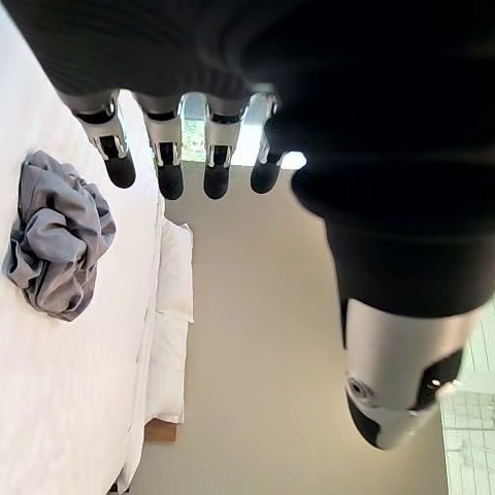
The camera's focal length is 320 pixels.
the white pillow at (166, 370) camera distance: 161.3cm
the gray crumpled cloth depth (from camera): 39.7cm
